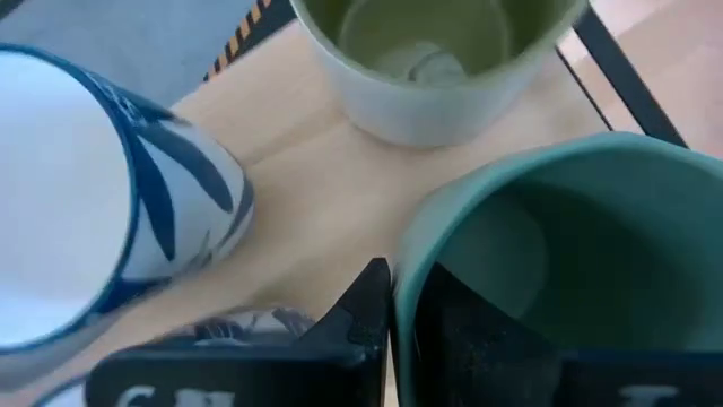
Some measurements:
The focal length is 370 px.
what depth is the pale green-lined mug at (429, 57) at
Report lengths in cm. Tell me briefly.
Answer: About 19.6 centimetres from the camera.
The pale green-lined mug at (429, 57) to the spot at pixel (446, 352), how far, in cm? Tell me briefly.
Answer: Just about 16.7 centimetres.
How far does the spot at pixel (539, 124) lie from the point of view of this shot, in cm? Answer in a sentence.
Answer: That's 19.1 centimetres.
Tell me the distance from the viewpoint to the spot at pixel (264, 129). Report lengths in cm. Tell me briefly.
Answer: Around 20.4 centimetres.
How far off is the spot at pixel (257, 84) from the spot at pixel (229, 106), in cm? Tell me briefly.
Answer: roughly 2.0 centimetres
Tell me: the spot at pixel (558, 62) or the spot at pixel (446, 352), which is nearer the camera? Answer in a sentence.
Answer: It looks like the spot at pixel (446, 352) is nearer.
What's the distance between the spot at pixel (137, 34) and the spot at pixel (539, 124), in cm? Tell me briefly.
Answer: 162.0 centimetres
